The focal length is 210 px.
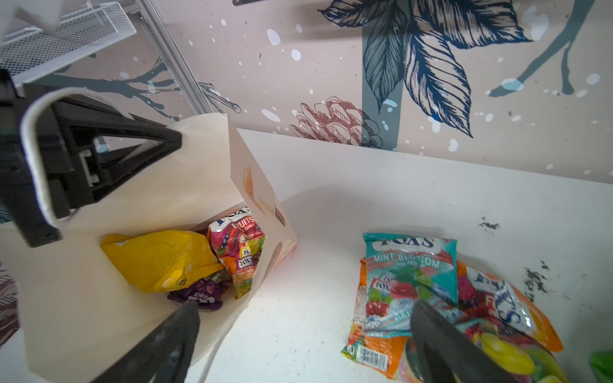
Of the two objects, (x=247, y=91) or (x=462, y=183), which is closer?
(x=462, y=183)

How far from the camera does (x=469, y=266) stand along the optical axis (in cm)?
28.8

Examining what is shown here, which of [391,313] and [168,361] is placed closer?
[168,361]

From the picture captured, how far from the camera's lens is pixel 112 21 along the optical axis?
0.474 m

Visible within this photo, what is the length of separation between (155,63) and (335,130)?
1.783 feet

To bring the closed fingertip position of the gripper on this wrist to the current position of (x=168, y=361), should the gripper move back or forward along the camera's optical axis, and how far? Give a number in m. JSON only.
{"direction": "back", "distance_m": 0.018}

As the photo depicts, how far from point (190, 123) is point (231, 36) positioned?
449 mm

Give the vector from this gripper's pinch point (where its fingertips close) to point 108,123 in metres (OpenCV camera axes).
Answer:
(-0.134, -0.091, 0.052)

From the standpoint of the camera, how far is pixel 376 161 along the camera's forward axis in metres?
0.512

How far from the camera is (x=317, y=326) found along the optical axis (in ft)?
1.080

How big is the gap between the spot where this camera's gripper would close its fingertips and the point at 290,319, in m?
0.289

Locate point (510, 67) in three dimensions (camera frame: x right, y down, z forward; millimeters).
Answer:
(328, -181, 344)

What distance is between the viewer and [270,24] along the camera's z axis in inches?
18.35

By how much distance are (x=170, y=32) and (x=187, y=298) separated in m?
0.660

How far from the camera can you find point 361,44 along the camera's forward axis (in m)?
0.417

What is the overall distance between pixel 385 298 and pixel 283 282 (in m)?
0.179

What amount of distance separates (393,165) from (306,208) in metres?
0.220

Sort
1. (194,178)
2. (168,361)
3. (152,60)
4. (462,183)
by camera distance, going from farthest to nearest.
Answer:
(152,60), (462,183), (194,178), (168,361)

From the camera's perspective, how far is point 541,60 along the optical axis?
1.059 ft

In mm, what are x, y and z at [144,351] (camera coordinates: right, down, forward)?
(-50, 47, 66)

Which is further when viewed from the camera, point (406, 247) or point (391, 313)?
point (406, 247)

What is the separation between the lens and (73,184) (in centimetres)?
14.3

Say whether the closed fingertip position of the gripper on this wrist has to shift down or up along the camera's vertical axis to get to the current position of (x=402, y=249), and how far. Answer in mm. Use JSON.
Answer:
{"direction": "down", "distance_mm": 35}

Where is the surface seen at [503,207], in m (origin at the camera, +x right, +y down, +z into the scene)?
(0.352, 0.032, 0.382)

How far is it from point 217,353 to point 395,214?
37.6 cm

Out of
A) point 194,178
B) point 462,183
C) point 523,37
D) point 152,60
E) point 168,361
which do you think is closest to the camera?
point 168,361

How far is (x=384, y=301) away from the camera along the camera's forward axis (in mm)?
273
